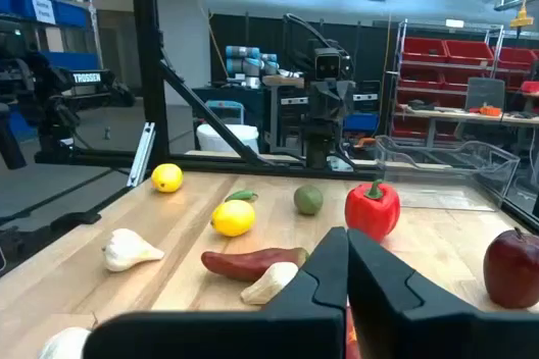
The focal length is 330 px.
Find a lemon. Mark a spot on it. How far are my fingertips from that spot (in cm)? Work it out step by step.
Where the fingertips would meet: pixel (350, 241), depth ≈ 10.9 cm
Lemon: pixel (234, 215), depth ≈ 46.7 cm
Ahead = object depth - fingertip depth = 46.7 - 10.9 = 35.8 cm
Right of the fingertips ≈ -12.8 cm
Down from the fingertips ≈ 2.5 cm
Distance = √(ahead² + right² + down²) = √(35.8² + (-12.8)² + 2.5²) = 38.1 cm
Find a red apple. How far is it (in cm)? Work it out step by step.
Position in the image: (522, 259)
Opposite edges: (500, 305), (535, 236)
Apparent span = √((535 - 500)² + (305 - 236)²) = 77 px
Actual span ≈ 8.6 cm
Distance from the camera = focal length · actual span / apparent span = 330 · 8.6 / 77 = 36.9 cm
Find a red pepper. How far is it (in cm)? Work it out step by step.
Position in the image: (372, 210)
Opposite edges: (347, 196), (397, 220)
Apparent span = √((397 - 347)² + (220 - 196)²) = 55 px
Actual span ≈ 8.0 cm
Distance from the camera = focal length · actual span / apparent span = 330 · 8.0 / 55 = 48.0 cm
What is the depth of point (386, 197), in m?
0.48
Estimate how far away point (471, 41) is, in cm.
389.7
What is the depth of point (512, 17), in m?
3.93
